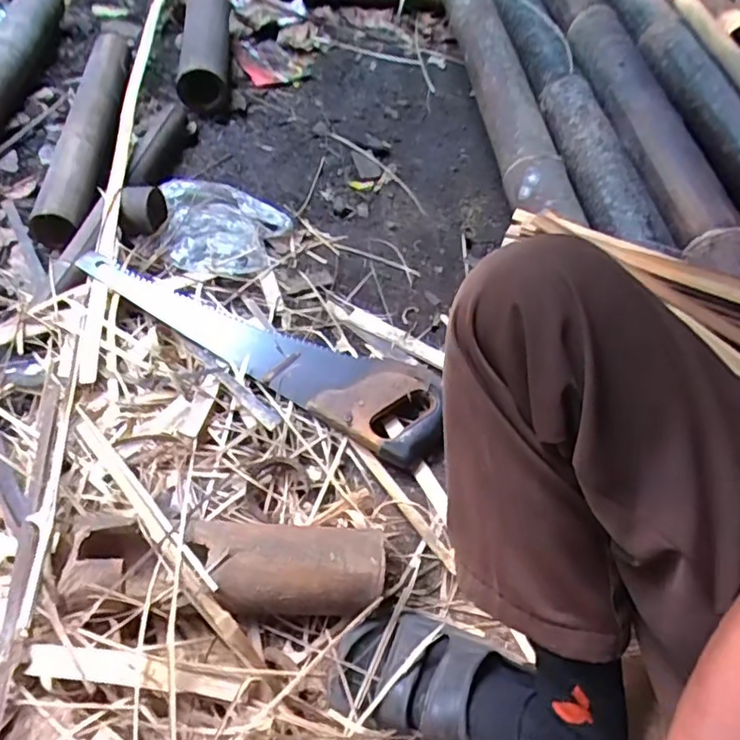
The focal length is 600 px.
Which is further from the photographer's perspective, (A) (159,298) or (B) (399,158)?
(B) (399,158)

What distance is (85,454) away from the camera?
63.5 centimetres

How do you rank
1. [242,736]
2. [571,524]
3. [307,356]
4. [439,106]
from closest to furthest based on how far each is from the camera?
[571,524]
[242,736]
[307,356]
[439,106]

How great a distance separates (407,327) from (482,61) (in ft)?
1.886

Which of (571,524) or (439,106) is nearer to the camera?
(571,524)

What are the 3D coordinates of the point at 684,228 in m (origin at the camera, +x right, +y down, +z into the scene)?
(0.409, -0.184, 0.783)

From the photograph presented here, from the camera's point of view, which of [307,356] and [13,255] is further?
[13,255]

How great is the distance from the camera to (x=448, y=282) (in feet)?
2.936

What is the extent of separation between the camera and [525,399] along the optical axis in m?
0.372

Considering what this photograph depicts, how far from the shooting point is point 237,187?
0.971m

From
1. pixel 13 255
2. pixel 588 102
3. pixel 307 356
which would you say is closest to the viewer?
pixel 307 356

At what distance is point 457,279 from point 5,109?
806 mm

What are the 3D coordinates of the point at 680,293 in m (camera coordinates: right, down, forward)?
(0.346, -0.085, 0.670)

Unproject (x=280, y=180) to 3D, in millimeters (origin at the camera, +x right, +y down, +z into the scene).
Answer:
(-149, -315, 1003)

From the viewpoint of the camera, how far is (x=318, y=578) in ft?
1.849

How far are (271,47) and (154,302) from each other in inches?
30.03

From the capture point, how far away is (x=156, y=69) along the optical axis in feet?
3.805

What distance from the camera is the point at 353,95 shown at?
1213 millimetres

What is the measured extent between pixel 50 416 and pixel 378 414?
0.361 meters

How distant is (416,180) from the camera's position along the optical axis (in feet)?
3.357

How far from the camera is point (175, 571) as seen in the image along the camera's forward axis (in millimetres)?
549

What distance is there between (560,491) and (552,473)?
1.5cm

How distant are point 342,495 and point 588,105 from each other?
736 mm
